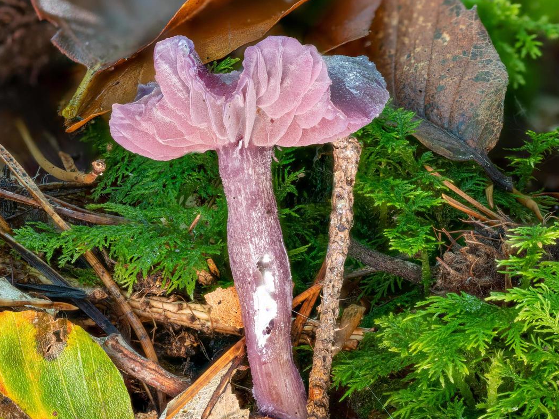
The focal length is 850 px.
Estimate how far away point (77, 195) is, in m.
0.17
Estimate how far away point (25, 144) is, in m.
0.19
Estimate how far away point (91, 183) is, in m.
0.17
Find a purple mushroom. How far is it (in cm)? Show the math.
Position in the image: (244, 168)
Opposite edges: (247, 48), (275, 418)
Size in pixels = √((275 − 247)² + (418 − 48)²) = 371 px
Physical size ≈ 6.0 cm
Depth = focal length × physical size / size in pixels = 850 × 6.0 / 371 = 13.7 cm
